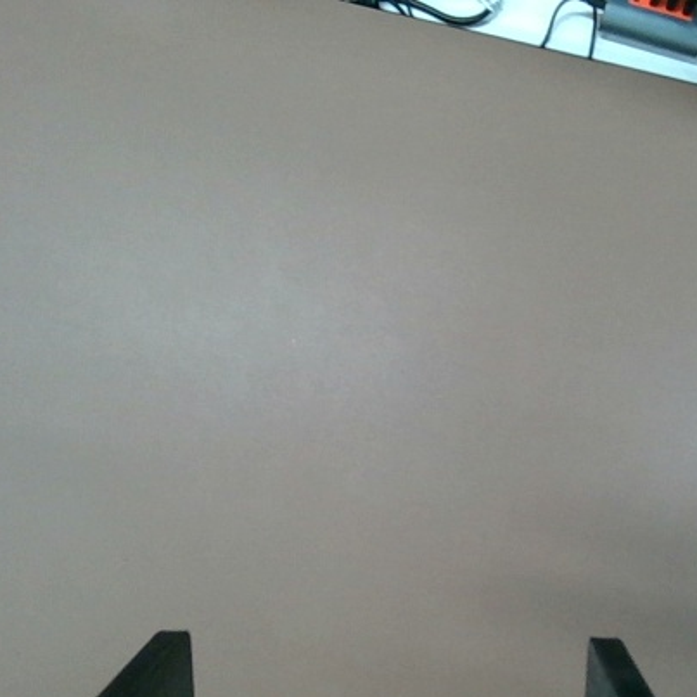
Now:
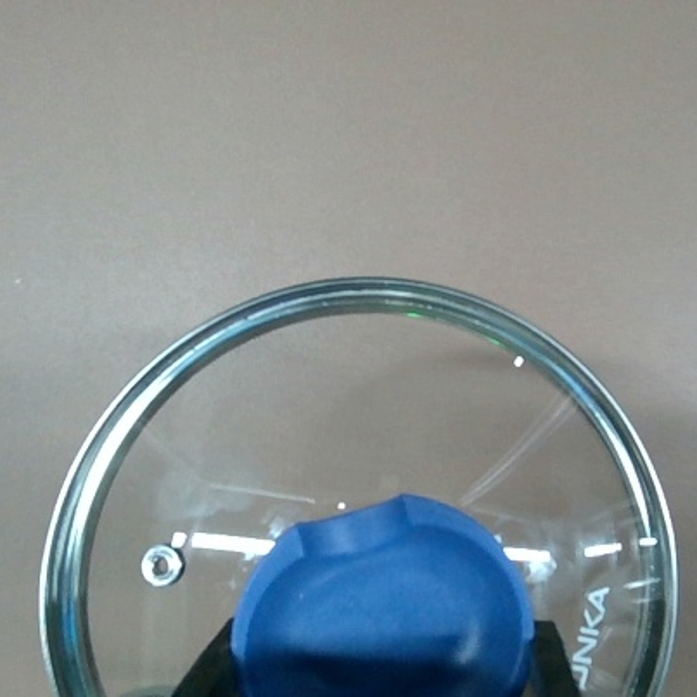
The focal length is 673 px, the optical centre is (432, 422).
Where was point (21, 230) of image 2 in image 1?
[300, 319]
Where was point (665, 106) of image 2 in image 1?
[656, 301]
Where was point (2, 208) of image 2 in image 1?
[292, 306]
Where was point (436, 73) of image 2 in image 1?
[534, 267]
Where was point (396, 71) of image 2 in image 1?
[513, 264]
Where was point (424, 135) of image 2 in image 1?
[523, 299]
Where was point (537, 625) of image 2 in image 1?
on the gripper
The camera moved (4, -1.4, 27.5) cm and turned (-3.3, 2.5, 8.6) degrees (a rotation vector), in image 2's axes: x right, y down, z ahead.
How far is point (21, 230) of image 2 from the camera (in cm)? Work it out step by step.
Same point in image 1: (300, 319)
Lens distortion: small
With the camera's turn undone = (300, 319) rotated by (3.3, -2.5, -8.6) degrees = (251, 301)
Shift in x = 251 − 21 = 230 px
Pixels from centre = 251 − 432 = -181 px
Depth = (focal length × move right − pixels from centre × move ahead) / shift = (673 × 4 − (-181) × 27.5) / 230 = (2692 − (-4977.5)) / 230 = 7669.5 / 230 = 33.3 cm
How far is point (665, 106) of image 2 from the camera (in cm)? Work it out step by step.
Same point in image 1: (656, 301)
Lens distortion: small
With the camera's turn undone = (656, 301) rotated by (3.3, -2.5, -8.6) degrees = (603, 232)
Shift in y = 232 − 106 = 126 px
Pixels from centre = 232 − 422 = -190 px
Depth = (focal length × move down − pixels from centre × move ahead) / shift = (673 × (-1.4) − (-190) × 27.5) / 126 = (-942.2 − (-5225)) / 126 = 4282.8 / 126 = 34.0 cm
